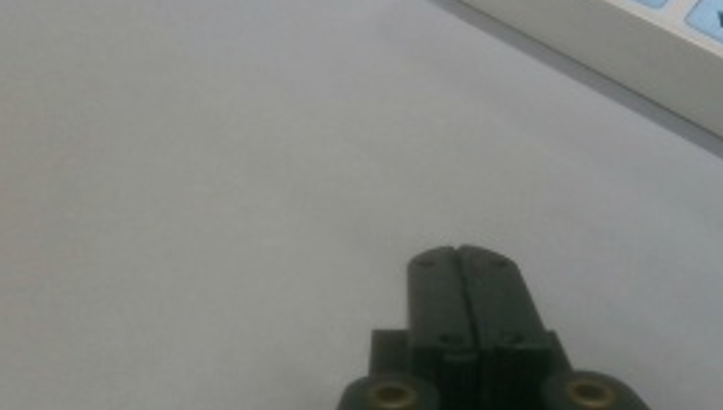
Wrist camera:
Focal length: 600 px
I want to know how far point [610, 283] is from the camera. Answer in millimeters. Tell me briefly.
Its depth is about 170 millimetres.

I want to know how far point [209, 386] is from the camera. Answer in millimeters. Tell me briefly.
Its depth is about 153 millimetres.

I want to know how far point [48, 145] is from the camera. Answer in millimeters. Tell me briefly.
Its depth is about 197 millimetres.

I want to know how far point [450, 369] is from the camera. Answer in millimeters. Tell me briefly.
Its depth is about 78 millimetres.

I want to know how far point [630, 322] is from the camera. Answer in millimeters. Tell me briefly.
Its depth is about 163 millimetres.

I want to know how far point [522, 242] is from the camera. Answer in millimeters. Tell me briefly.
Its depth is about 178 millimetres.

